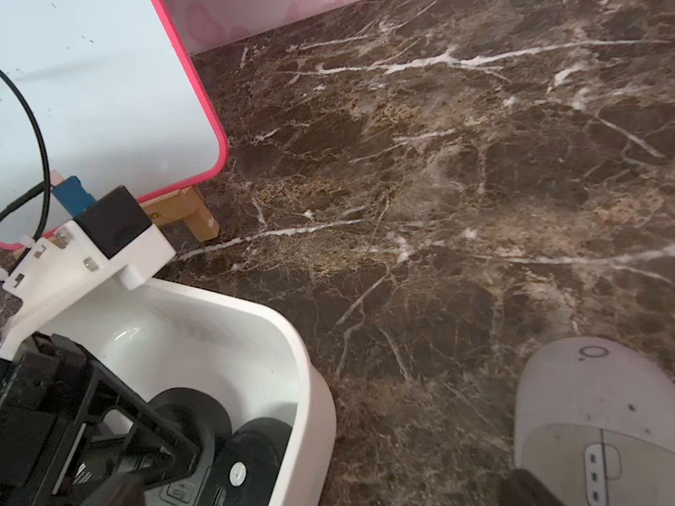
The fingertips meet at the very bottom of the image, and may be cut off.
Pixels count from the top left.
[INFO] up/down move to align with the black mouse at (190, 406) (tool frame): down: 9.1 centimetres
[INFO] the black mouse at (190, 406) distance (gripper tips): 16.6 centimetres
